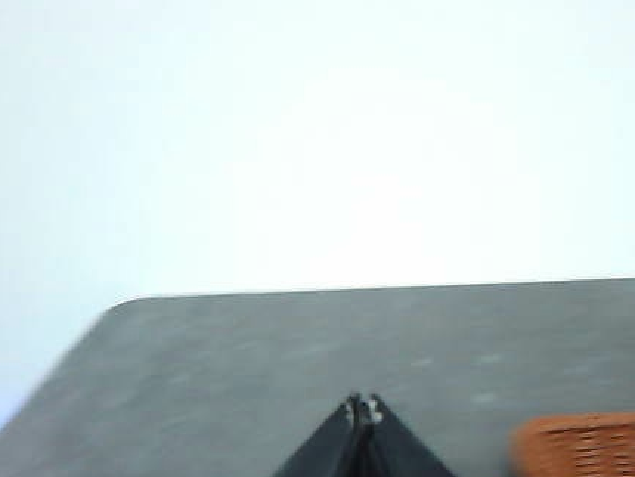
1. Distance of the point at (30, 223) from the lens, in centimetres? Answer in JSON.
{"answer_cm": 80.5}
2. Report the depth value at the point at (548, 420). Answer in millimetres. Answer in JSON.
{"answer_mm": 431}
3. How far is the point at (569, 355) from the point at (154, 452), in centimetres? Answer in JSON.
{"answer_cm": 39.3}
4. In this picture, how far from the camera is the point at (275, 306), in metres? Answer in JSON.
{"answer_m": 0.795}
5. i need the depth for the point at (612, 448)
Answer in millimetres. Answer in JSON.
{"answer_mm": 424}
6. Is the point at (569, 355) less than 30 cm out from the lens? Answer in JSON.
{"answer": false}
